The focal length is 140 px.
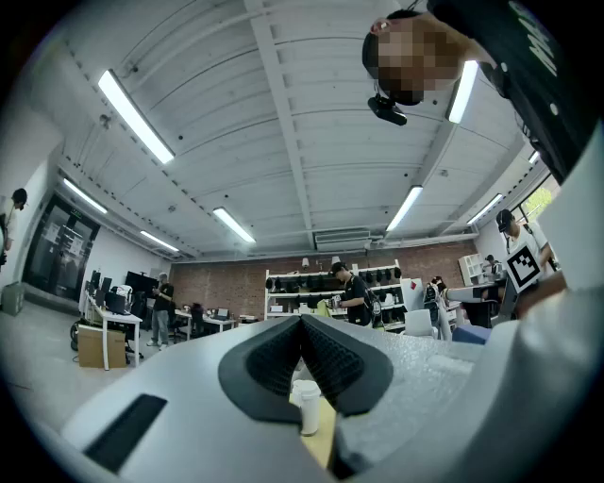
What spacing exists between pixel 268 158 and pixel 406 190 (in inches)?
94.42

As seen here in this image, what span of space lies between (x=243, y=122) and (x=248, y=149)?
36.0cm

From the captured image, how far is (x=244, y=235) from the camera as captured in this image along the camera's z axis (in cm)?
276.3

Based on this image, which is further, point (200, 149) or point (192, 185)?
point (192, 185)

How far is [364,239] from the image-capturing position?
3202mm

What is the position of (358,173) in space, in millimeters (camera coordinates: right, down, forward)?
(851, -1043, 1945)

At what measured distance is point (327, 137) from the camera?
57.84 inches

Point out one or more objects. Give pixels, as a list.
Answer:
- bottle [307,406]

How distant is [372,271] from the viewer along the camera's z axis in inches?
115.18

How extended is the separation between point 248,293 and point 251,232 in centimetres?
172.0

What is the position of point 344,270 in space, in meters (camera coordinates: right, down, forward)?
(0.602, 0.390, 1.918)

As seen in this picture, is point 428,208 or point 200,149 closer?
point 200,149

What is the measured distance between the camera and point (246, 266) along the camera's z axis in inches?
160.53

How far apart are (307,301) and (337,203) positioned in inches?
83.08

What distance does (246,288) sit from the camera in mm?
3799

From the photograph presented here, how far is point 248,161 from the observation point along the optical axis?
1.723 meters

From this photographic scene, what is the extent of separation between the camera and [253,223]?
10.148ft

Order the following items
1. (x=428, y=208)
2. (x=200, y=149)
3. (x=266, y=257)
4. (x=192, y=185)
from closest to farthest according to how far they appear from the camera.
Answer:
(x=200, y=149)
(x=192, y=185)
(x=428, y=208)
(x=266, y=257)
